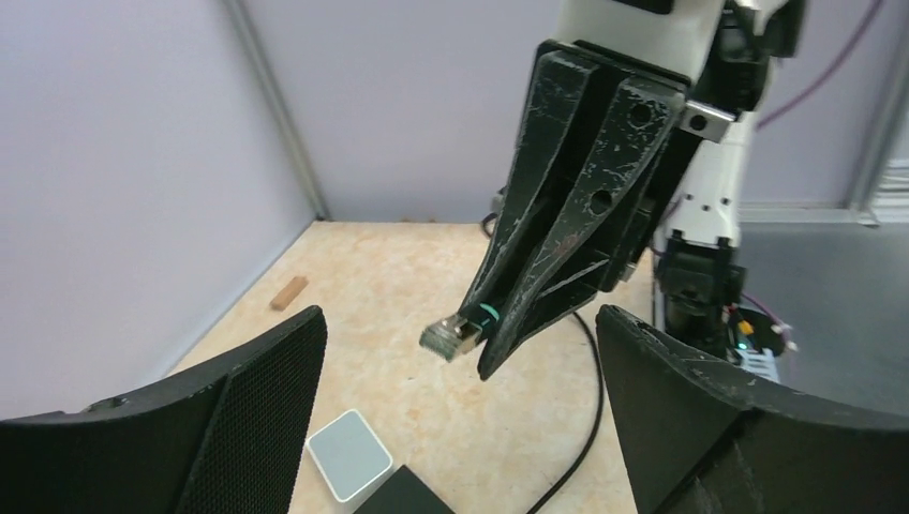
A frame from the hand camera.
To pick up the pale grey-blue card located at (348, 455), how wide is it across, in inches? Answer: Roughly 2.8 inches.
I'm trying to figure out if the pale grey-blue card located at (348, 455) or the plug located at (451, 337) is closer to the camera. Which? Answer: The plug is nearer the lens.
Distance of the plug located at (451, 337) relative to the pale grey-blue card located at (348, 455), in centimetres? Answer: I'd say 44.6 centimetres.
